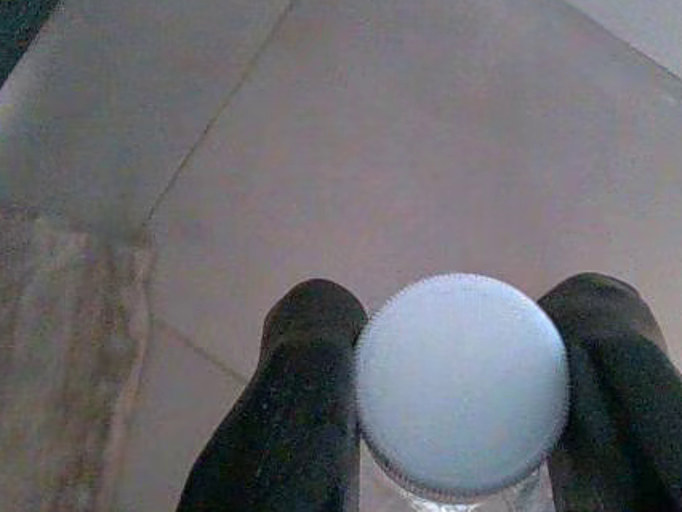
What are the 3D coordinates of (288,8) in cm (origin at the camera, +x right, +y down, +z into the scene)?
(-5.3, -25.8, 69.1)

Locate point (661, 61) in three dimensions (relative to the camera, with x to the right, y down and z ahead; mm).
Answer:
(316, -193, 618)

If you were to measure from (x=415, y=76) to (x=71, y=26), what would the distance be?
373 millimetres

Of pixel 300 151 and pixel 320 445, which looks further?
pixel 300 151

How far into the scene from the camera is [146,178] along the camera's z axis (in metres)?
0.708

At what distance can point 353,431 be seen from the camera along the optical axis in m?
0.076

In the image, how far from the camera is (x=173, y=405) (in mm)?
696

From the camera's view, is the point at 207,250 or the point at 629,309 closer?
the point at 629,309

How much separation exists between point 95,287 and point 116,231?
0.203ft

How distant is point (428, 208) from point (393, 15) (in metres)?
0.203

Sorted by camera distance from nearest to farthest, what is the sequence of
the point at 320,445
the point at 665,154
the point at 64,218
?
the point at 320,445, the point at 665,154, the point at 64,218

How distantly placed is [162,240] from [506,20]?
42.1 centimetres

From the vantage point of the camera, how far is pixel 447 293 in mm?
83

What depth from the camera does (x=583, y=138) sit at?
2.081 feet

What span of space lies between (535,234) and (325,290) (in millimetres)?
570

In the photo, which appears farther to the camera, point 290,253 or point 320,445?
point 290,253

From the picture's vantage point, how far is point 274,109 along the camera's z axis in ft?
2.267

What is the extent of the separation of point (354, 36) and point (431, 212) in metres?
0.199

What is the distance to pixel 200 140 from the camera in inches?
27.63

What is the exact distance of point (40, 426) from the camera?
703 mm

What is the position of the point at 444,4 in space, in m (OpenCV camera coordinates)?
(0.106, -0.258, 0.664)

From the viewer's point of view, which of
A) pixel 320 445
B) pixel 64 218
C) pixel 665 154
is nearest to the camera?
pixel 320 445

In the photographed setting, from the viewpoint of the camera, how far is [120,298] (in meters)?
0.696
